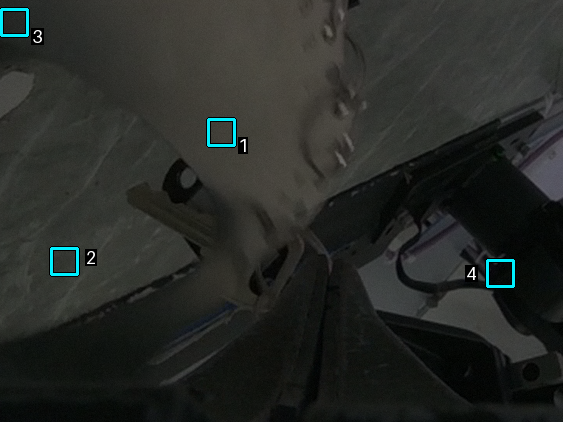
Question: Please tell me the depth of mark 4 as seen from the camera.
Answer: 486 mm

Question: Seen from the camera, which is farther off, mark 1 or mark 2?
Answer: mark 2

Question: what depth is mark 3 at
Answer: 133 mm

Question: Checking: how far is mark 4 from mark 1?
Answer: 390 mm

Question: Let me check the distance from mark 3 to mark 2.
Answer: 123 mm

